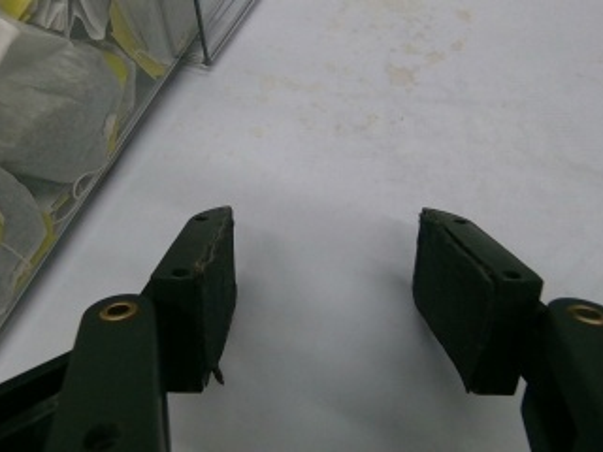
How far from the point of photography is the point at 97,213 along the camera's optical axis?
10.8 cm

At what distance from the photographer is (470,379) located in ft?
0.24

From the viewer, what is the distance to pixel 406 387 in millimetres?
86

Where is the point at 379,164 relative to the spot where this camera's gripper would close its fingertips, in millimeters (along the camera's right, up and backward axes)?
(17, 25, -10)

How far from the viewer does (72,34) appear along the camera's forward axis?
0.10 m

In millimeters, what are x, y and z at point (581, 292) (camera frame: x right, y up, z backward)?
(66, -16, -98)

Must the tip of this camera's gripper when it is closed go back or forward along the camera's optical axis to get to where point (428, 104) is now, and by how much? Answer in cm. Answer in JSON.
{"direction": "forward", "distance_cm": 2.9}

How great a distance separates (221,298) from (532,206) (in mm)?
87

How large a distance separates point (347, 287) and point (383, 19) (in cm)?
12.7

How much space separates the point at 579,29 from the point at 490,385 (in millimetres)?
167

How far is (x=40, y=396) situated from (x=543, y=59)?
19.0cm

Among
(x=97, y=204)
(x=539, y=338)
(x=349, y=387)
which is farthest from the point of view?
(x=97, y=204)

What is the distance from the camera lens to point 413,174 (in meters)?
0.12

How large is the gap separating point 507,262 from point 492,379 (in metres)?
0.02

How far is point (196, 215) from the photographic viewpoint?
0.304 feet

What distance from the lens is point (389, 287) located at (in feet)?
0.32

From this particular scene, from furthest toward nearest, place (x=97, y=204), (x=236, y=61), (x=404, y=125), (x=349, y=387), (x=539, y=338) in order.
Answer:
(x=236, y=61)
(x=404, y=125)
(x=97, y=204)
(x=349, y=387)
(x=539, y=338)

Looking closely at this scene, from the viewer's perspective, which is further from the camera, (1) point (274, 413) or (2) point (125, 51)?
(2) point (125, 51)

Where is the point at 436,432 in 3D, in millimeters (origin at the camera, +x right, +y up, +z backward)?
(27, -41, -82)

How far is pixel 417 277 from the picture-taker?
95mm

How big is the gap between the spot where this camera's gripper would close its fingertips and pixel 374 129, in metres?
0.05

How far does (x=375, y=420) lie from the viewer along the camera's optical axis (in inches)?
3.27

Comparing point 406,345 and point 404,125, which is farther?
point 404,125

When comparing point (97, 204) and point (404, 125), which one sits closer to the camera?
point (97, 204)

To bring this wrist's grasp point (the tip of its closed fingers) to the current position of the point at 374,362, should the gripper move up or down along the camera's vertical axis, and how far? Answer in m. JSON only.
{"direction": "down", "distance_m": 0.023}

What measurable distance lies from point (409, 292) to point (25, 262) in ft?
0.31

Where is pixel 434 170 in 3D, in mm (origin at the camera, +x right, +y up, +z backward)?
(39, 16, -121)
